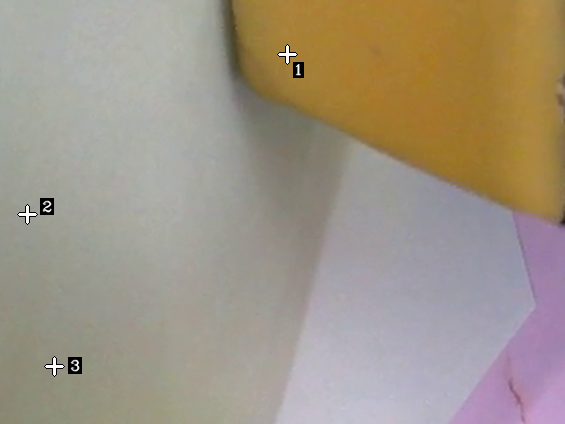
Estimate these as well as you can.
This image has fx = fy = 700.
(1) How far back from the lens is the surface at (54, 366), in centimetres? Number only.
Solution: 7.3
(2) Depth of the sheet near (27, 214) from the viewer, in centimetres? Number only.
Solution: 6.9
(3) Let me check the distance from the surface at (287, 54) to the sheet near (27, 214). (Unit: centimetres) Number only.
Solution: 3.2
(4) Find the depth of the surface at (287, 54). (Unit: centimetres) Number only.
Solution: 7.4
